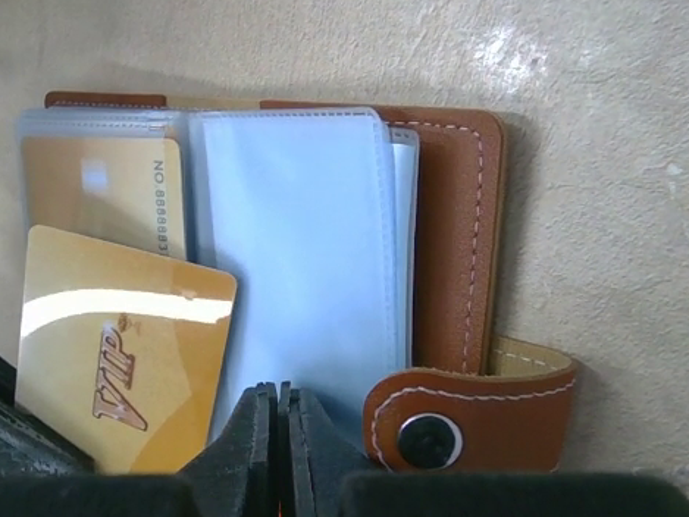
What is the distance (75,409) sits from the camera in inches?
6.57

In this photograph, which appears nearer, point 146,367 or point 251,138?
point 251,138

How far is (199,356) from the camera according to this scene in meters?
0.159

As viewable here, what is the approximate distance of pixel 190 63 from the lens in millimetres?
167

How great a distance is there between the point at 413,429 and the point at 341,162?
0.054m

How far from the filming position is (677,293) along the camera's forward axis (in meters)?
0.102

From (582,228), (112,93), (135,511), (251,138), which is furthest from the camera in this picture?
(112,93)

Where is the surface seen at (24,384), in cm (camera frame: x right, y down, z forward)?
(-8.7, 3.4, 16.6)

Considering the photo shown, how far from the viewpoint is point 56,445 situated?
0.163 metres

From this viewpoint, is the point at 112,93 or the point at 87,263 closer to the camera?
the point at 87,263

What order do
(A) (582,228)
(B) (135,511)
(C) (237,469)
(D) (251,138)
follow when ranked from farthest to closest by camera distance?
(D) (251,138) > (A) (582,228) > (C) (237,469) > (B) (135,511)

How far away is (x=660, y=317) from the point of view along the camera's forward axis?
10.4 centimetres

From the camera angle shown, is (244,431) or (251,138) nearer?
(244,431)

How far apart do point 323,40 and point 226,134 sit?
3.0 cm

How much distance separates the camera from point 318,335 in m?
0.140

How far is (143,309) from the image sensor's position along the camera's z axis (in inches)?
6.27

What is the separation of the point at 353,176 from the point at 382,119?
0.012 m

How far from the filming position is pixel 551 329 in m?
0.116

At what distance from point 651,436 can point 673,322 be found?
0.065ft

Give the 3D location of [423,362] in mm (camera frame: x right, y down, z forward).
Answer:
(15, 20, 126)

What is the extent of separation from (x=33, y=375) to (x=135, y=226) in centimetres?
5.1

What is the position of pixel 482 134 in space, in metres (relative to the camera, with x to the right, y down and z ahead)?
(0.024, -0.021, 0.113)
